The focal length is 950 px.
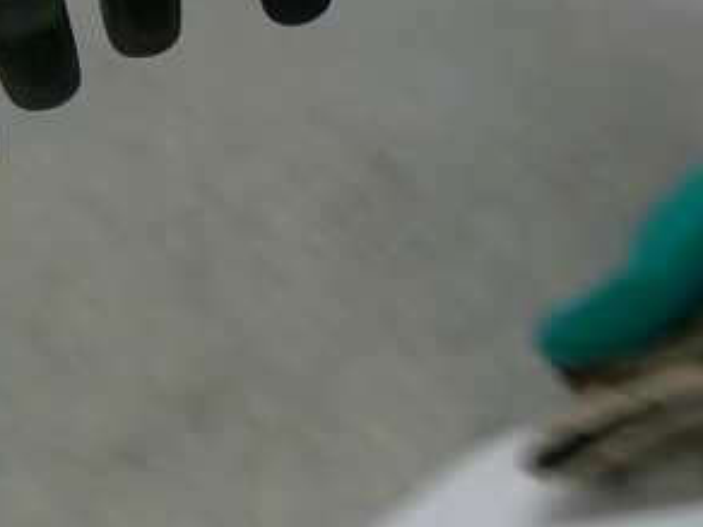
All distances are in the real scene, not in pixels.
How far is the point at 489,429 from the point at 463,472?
95mm

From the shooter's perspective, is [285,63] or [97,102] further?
[285,63]

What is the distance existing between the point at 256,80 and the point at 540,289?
1.230 ft

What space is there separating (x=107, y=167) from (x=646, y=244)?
40.2 cm

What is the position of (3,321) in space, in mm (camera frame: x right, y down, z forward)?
(-229, 38, 615)

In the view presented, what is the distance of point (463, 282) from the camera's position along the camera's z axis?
3.045ft

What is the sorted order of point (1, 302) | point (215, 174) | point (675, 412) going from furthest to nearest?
point (215, 174)
point (1, 302)
point (675, 412)

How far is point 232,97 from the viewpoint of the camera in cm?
81.4

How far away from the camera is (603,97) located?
47.84 inches

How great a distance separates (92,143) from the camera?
2.326ft

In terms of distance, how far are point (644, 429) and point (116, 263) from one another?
387 millimetres

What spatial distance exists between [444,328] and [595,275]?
0.897 ft

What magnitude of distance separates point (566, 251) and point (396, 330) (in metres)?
0.297

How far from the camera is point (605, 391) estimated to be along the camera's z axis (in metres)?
0.516

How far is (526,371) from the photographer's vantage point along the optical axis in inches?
37.31

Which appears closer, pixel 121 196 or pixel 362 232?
pixel 121 196

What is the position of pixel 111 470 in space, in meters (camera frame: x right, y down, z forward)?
(-0.163, 0.141, 0.627)

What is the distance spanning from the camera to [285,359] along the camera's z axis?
755mm

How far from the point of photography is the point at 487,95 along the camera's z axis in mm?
1056

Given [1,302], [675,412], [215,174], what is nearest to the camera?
[675,412]

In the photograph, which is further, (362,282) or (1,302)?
(362,282)

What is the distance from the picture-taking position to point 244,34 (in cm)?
84.7

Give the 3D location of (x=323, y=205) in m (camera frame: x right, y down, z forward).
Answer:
(-0.025, -0.049, 0.840)
